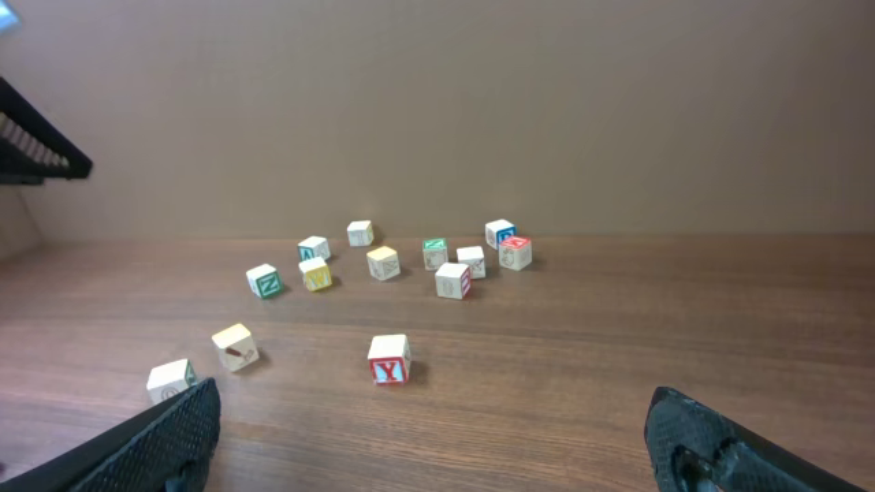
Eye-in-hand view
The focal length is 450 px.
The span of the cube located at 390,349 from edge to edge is 35 millimeters.
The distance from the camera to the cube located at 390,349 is 381 millimeters.
